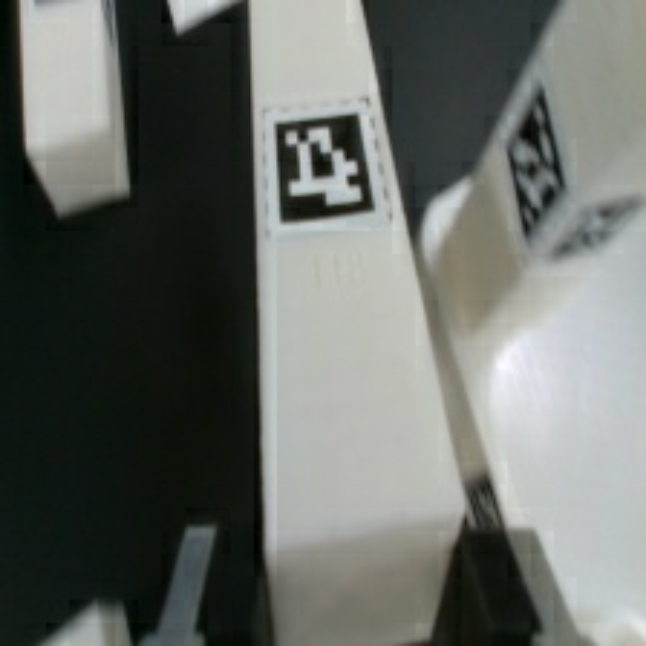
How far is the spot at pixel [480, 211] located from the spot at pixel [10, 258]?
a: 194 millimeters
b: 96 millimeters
a: 194 millimeters
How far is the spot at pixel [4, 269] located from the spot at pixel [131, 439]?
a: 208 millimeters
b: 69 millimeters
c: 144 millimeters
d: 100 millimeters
b: 69 millimeters
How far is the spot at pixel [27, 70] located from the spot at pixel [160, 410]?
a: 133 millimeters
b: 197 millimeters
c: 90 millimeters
c: 90 millimeters
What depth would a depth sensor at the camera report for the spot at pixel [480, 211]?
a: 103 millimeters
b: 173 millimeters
b: 173 millimeters
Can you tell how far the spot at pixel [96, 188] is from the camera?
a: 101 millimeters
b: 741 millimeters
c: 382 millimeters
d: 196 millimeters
d: 196 millimeters
